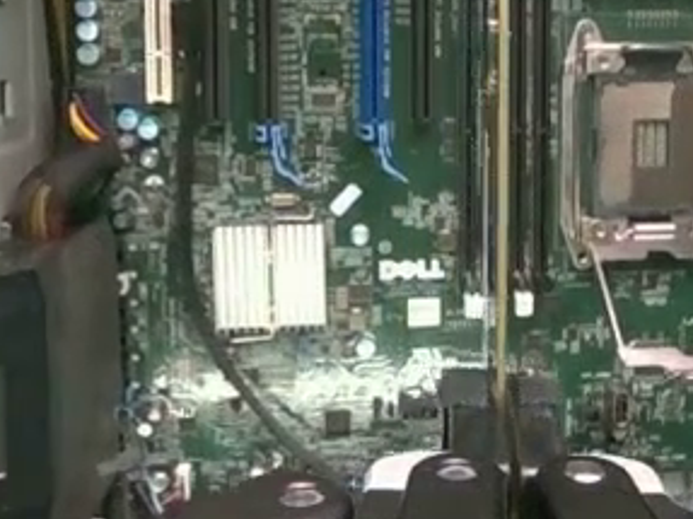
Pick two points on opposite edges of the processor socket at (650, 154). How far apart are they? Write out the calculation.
True size ≈ 8.7 cm
Edges: (650, 42), (650, 254)
Size in pixels = 254 − 42 = 212 px
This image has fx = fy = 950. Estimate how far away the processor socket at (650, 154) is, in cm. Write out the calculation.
Distance from the camera = focal length × true size ÷ size in pixels = 950 × 8.7 ÷ 212 = 39.0 cm
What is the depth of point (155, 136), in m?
0.369
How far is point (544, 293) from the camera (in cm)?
38.3
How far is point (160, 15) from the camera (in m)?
0.355
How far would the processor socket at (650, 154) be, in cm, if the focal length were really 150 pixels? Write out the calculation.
Distance from the camera = focal length × true size ÷ size in pixels = 150 × 8.7 ÷ 212 = 6.2 cm
